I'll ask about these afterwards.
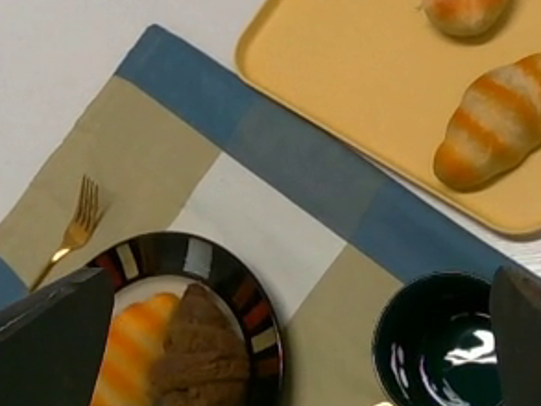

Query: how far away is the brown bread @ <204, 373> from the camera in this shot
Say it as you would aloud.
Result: Four hundred eighty-five millimetres.
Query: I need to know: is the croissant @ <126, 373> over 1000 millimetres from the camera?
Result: Nope.
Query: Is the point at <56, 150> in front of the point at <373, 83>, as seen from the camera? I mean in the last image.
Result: Nope.
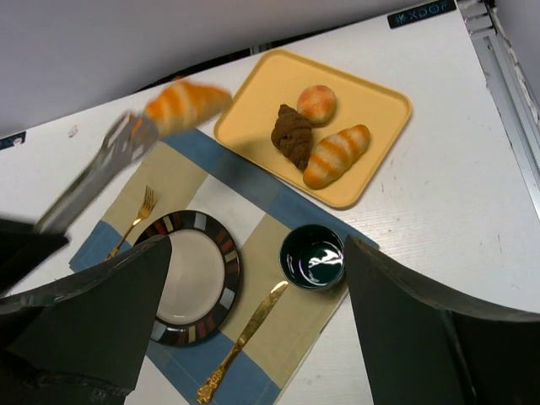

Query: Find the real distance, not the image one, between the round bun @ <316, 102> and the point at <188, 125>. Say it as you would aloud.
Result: Two hundred thirty-one millimetres.
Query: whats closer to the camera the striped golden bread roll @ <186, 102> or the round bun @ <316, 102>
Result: The striped golden bread roll.
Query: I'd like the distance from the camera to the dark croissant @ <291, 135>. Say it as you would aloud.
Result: Five hundred twenty-seven millimetres.
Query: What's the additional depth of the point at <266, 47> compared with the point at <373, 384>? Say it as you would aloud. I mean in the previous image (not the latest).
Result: One hundred twenty-eight millimetres.
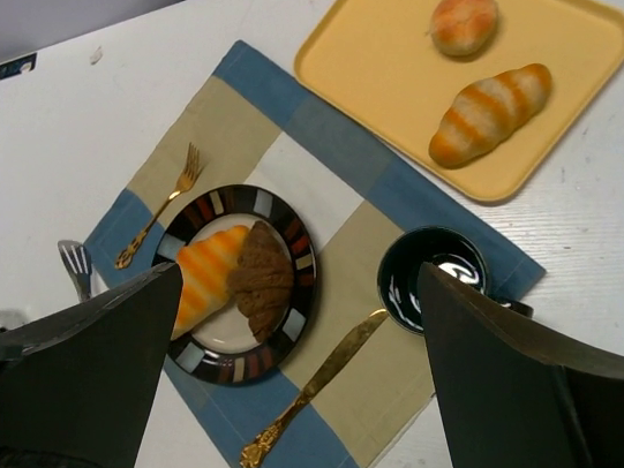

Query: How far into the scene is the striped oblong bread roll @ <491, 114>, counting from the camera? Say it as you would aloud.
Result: Four hundred twelve millimetres.
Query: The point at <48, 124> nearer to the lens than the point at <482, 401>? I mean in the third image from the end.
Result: Nope.
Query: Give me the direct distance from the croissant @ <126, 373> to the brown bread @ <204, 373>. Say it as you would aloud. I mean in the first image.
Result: Sixty-seven millimetres.
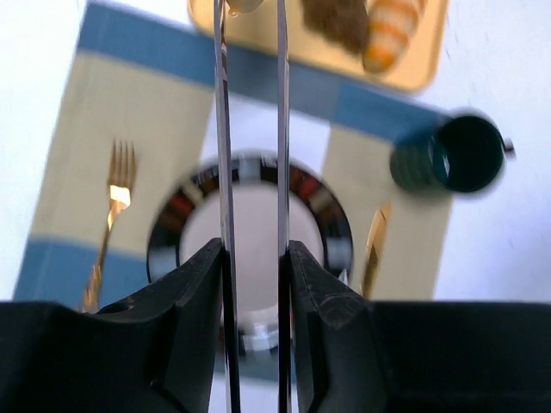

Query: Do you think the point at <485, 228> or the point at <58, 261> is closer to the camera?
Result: The point at <58, 261>.
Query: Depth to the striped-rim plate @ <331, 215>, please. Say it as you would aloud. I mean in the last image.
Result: Three hundred eighty-two millimetres.
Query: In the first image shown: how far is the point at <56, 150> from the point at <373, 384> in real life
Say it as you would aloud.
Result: Three hundred seventy-two millimetres.
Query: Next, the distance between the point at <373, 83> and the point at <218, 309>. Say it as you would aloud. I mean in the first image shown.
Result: Two hundred ten millimetres.
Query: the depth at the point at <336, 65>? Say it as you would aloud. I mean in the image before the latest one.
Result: Five hundred thirty millimetres.
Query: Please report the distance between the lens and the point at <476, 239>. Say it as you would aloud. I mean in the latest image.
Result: Four hundred forty-two millimetres.
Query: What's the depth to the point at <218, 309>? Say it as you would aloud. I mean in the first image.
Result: Five hundred twenty-eight millimetres.
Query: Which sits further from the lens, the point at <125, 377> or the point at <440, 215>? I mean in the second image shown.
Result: The point at <440, 215>.
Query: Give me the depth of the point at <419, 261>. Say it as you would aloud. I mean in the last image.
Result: Four hundred twenty-five millimetres.
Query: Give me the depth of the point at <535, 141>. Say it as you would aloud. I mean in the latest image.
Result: Four hundred fifty-seven millimetres.
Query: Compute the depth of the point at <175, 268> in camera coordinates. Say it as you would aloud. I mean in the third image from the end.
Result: Five hundred seventy-three millimetres.
